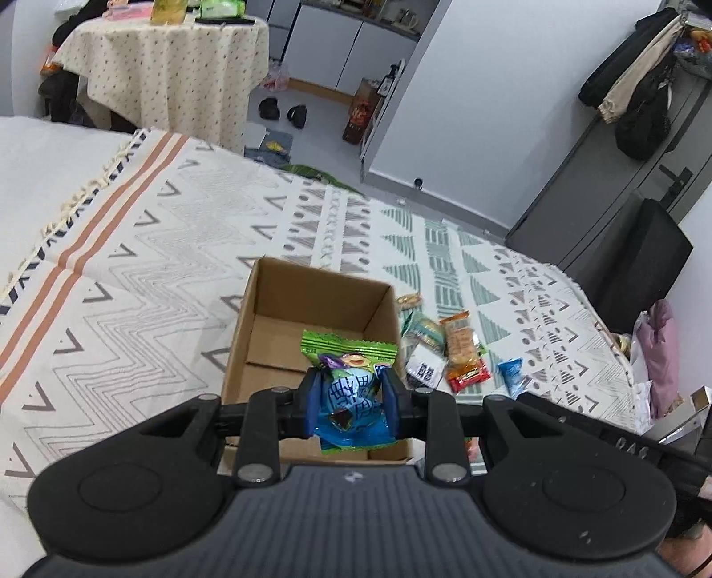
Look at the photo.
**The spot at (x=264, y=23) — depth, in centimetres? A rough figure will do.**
64 centimetres

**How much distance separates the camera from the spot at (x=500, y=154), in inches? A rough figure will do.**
57 inches

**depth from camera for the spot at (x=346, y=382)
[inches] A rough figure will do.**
5 inches

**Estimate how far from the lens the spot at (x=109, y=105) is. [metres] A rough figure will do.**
0.51 metres

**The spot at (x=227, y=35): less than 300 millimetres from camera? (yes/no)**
no

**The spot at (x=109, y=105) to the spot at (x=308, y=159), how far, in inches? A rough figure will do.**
47 inches

